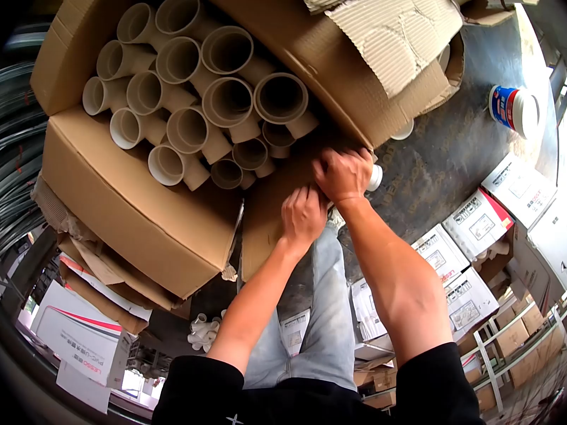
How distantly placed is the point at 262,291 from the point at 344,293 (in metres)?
0.345

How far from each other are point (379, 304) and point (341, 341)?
363 millimetres

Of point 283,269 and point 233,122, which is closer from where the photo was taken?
point 283,269

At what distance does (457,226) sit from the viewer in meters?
0.922

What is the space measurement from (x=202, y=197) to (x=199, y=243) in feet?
0.531

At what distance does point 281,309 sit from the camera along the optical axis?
1596mm

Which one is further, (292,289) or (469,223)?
(292,289)

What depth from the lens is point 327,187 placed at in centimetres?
38.9

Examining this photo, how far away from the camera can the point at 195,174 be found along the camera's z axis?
0.602 metres

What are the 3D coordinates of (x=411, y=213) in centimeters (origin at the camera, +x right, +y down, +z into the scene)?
(68.7, 0.7, 102.5)

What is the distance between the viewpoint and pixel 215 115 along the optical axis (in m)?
0.465

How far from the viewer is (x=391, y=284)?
22.6 centimetres

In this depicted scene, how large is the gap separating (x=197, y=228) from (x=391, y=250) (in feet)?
1.609

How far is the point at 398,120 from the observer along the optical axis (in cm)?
33.4

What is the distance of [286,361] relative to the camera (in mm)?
468

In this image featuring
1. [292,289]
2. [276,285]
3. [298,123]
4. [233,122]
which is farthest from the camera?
[292,289]

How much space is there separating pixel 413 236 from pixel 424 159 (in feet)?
1.588

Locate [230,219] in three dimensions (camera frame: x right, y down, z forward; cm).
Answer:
(-17.6, 2.3, 70.4)

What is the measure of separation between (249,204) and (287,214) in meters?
0.408

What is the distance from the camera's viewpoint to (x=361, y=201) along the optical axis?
37.2 centimetres

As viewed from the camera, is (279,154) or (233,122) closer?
(233,122)

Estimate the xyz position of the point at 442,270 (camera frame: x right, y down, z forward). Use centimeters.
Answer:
(82.6, 30.8, 88.4)

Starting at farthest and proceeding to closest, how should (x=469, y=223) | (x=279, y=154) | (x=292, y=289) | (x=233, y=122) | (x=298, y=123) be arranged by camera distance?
(x=292, y=289) > (x=469, y=223) > (x=279, y=154) > (x=298, y=123) > (x=233, y=122)
